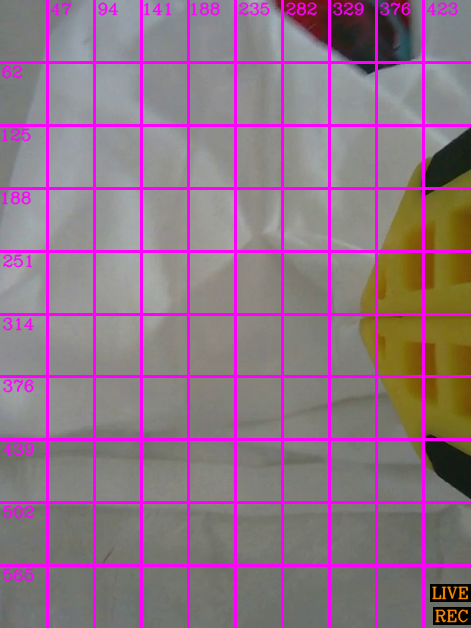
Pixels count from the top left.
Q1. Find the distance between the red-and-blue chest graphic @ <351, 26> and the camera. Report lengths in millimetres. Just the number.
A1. 177

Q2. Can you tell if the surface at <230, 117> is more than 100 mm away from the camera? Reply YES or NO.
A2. YES

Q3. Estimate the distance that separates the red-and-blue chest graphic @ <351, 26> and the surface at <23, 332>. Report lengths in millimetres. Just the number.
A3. 197

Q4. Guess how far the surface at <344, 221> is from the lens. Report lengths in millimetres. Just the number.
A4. 147

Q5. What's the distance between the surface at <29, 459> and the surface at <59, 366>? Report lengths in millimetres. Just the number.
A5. 41

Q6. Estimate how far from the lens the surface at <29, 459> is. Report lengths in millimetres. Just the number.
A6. 151

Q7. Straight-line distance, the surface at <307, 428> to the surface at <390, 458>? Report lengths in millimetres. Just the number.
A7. 33

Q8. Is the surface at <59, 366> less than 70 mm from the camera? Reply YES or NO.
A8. NO

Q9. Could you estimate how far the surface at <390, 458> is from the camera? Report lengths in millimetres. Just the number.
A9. 146

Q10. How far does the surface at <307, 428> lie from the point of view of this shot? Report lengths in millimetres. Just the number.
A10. 147

